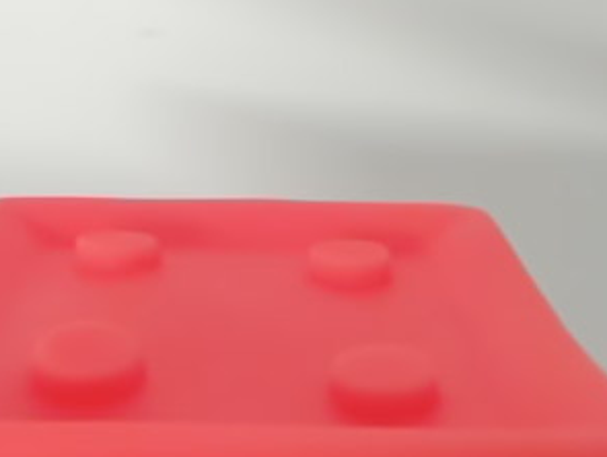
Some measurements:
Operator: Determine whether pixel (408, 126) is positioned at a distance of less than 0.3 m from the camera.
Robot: yes
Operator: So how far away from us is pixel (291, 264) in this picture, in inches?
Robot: 3.7 in
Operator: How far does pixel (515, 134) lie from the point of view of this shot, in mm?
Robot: 188 mm
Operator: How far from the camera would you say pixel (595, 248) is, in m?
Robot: 0.195 m
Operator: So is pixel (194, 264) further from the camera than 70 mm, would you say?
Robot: yes
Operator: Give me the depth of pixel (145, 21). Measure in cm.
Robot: 17.8 cm
